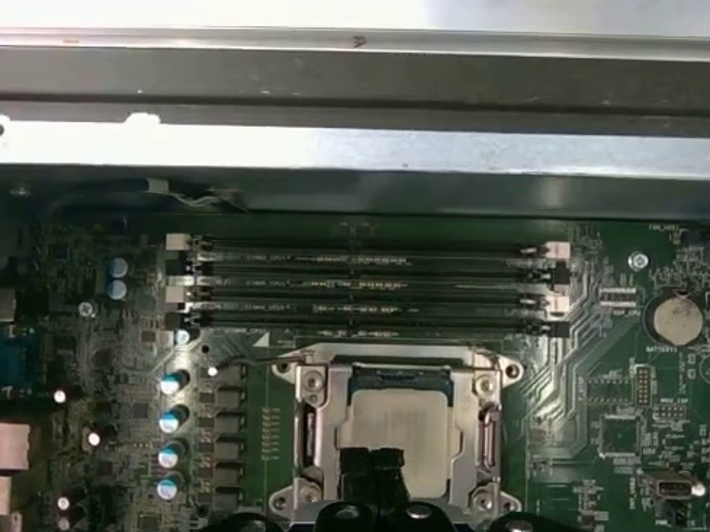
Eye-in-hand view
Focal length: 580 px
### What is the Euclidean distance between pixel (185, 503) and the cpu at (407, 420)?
approximately 9.7cm

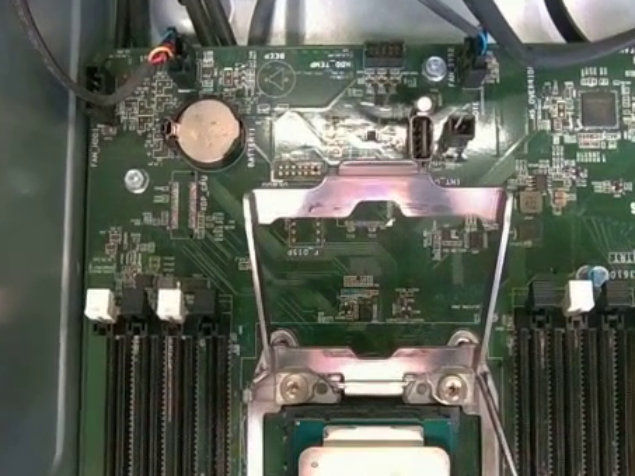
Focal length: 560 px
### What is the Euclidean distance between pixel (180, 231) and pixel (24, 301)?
approximately 4.8cm

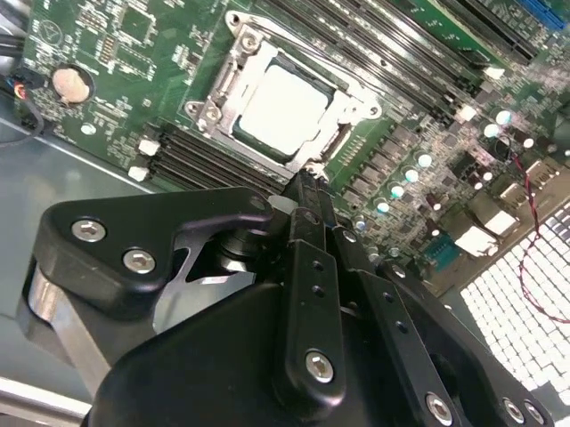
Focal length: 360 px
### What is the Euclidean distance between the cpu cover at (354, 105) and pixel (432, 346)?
approximately 14.6cm

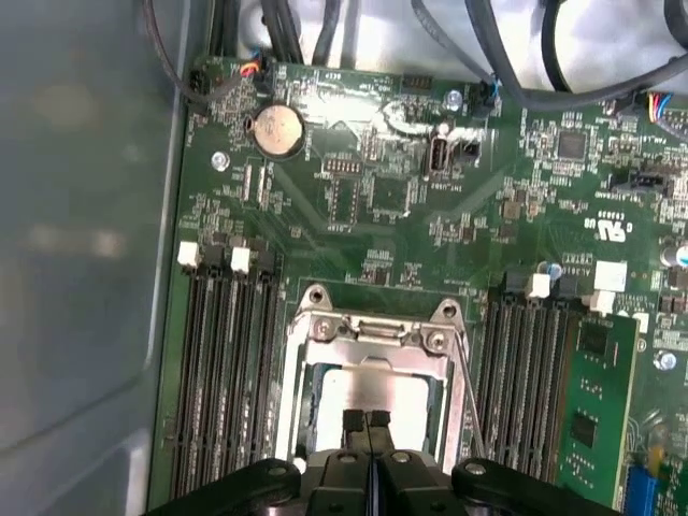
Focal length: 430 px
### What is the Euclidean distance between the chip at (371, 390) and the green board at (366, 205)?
approximately 7.6cm

